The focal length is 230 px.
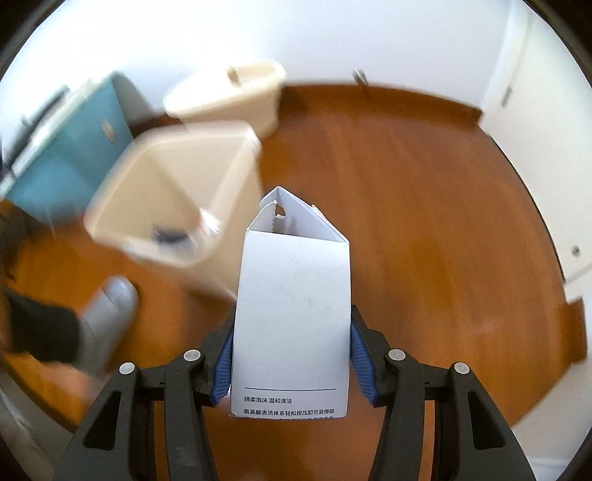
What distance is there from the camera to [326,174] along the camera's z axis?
588 millimetres

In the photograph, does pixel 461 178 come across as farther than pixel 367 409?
Yes

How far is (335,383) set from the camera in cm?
9.3

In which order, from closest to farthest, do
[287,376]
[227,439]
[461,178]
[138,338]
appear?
[287,376] < [227,439] < [138,338] < [461,178]

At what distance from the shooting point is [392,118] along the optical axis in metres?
0.729

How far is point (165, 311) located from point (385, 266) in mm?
499

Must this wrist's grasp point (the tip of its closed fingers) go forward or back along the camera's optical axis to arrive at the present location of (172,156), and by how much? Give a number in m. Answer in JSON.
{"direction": "forward", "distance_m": 0.209}

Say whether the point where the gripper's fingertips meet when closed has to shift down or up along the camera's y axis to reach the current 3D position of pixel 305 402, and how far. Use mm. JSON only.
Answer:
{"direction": "down", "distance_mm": 31}

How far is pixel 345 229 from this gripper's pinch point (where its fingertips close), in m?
0.406

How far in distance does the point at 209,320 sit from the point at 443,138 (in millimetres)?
1002

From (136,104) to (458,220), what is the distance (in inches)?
49.04

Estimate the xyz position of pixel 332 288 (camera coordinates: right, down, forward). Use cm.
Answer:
(1.7, 1.7, 10.9)

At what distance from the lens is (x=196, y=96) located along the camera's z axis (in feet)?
1.669

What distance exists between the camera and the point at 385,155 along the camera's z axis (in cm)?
62.5

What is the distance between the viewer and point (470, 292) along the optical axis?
0.427 m

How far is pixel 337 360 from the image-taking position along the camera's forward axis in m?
0.097

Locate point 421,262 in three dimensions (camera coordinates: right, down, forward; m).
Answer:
(0.286, 0.022, 0.469)

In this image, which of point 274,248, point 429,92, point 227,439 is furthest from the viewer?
point 429,92

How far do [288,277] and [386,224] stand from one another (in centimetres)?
46.9

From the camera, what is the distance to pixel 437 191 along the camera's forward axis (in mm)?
560

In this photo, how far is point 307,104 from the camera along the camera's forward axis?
77.0cm

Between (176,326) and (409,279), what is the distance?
1.694 feet

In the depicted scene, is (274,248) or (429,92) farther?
(429,92)

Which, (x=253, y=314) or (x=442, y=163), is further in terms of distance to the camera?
(x=442, y=163)

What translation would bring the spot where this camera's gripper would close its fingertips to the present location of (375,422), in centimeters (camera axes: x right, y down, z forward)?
(14.8, 28.8, 19.7)

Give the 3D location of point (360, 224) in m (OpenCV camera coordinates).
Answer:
(0.147, -0.066, 0.516)

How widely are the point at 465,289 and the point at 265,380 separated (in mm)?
543
